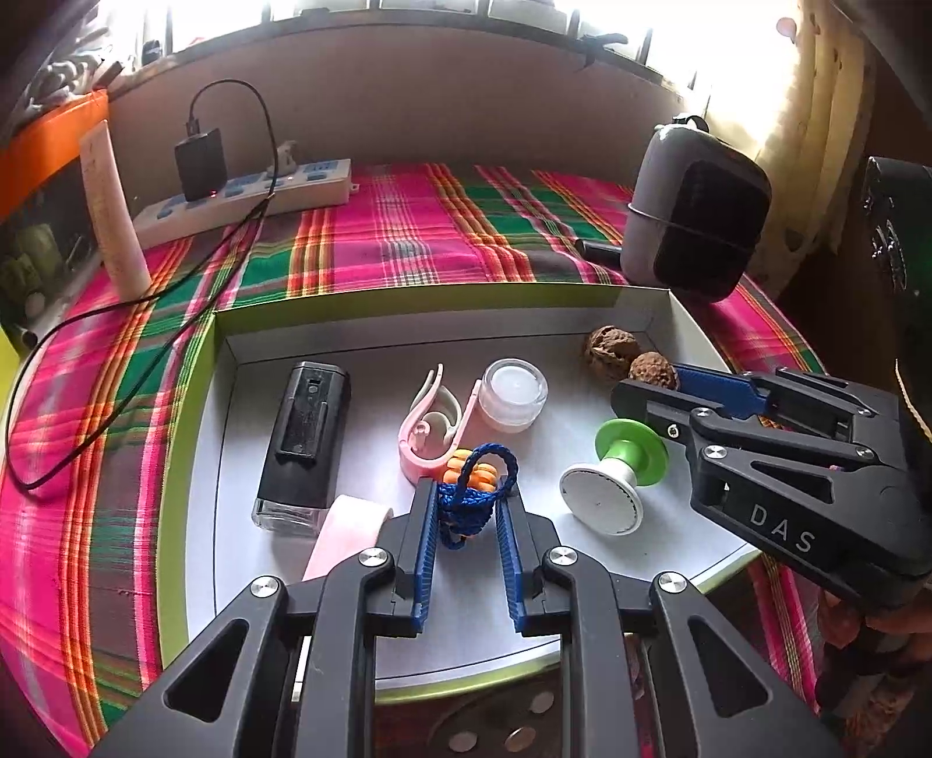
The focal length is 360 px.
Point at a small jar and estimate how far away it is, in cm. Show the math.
Pixel: (516, 393)
Endpoints: (508, 433), (518, 359)
Size in the image = √((518 - 508)² + (433 - 359)²) = 75 px
Real size ≈ 3.2 cm
Distance from the camera = focal length · real size / size in the image = 360 · 3.2 / 75 = 15.4 cm
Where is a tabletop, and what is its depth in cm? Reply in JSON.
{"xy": [407, 232], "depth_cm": 25.0}
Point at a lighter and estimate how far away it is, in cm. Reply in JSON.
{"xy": [303, 442], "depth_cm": 11.2}
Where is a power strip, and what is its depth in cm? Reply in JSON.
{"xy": [244, 195], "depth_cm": 24.1}
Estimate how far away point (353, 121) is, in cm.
33.6
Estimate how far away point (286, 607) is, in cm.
6.2
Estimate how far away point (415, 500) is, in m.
0.104
